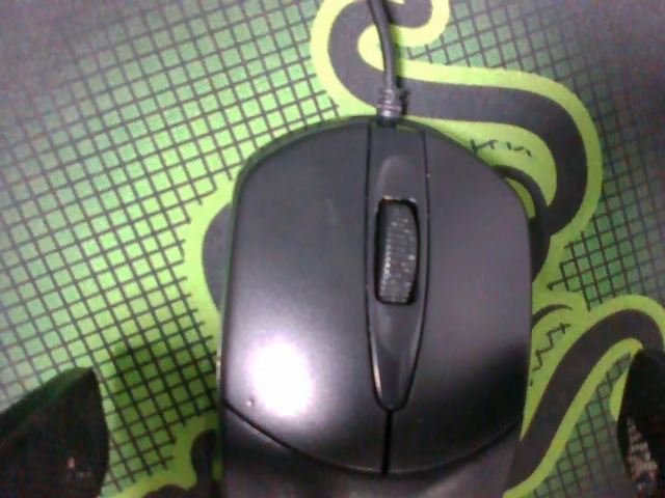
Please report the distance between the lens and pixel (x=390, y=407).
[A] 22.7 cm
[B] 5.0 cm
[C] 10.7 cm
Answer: C
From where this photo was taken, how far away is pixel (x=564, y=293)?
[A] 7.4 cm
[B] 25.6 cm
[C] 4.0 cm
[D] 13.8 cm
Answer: D
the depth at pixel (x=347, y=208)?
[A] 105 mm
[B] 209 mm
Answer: A
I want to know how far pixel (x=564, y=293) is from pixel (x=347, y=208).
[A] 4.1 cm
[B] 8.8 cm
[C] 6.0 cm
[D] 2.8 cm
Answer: C
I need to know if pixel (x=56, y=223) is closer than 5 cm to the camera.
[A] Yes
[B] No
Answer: B
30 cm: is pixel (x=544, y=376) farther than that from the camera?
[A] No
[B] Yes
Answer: A
